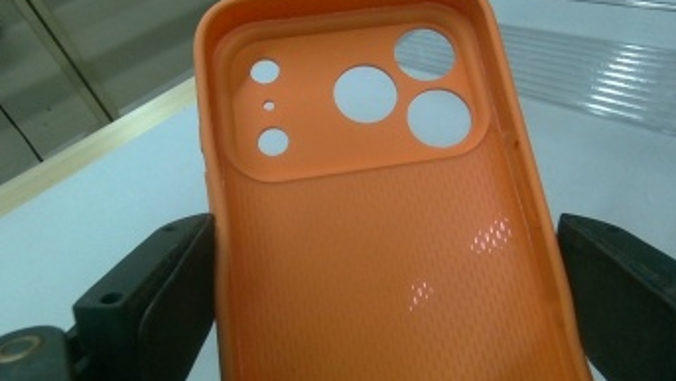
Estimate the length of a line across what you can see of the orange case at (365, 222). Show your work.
Physical span ~ 6.8 cm
Opposite edges: (217, 235), (545, 207)
Span in the image = sqrt((545 - 217)**2 + (235 - 207)**2) = 329 px
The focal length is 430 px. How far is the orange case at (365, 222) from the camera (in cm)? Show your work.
Distance = focal length * physical span / span in the image = 430 * 6.8 / 329 = 8.9 cm
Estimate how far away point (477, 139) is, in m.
0.10
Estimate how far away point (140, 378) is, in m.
0.06
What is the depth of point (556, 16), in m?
0.37
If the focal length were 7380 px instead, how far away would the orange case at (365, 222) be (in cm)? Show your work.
Distance = focal length * physical span / span in the image = 7380 * 6.8 / 329 = 152.5 cm
